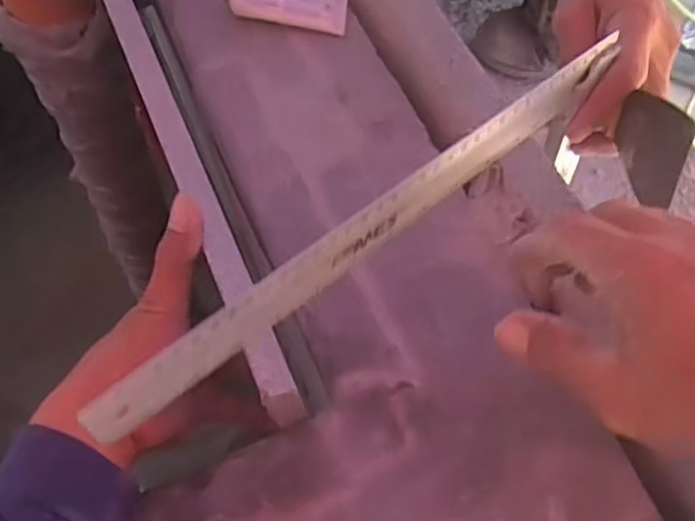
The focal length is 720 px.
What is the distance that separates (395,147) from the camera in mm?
514

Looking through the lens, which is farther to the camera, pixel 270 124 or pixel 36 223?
pixel 36 223

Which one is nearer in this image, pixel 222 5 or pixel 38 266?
pixel 222 5

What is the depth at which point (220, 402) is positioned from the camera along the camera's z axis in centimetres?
47.7

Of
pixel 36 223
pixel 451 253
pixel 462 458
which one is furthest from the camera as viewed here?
pixel 36 223

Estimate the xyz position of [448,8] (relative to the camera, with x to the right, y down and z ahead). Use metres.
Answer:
(0.153, -0.379, 1.080)

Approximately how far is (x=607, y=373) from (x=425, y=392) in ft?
0.502

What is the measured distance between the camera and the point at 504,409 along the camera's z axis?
1.384ft

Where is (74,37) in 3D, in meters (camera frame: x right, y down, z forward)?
(-0.263, -0.215, 0.698)

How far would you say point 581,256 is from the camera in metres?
0.306

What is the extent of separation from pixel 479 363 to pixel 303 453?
0.118 meters

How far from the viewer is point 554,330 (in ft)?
1.047

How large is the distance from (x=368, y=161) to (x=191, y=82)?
0.164 m

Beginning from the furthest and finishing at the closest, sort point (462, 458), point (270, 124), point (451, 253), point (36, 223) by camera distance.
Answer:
point (36, 223) > point (270, 124) > point (451, 253) > point (462, 458)

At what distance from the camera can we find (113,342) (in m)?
0.409

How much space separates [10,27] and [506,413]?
600 millimetres

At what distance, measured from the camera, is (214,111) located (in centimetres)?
53.8

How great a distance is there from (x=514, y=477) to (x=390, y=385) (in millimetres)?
87

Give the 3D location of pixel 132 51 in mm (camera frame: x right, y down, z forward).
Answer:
(-149, -145, 501)

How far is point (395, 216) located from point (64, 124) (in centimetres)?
56.7

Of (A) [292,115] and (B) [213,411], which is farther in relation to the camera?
(A) [292,115]

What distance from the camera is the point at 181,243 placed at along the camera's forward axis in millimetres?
413

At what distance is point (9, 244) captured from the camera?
1.720 m
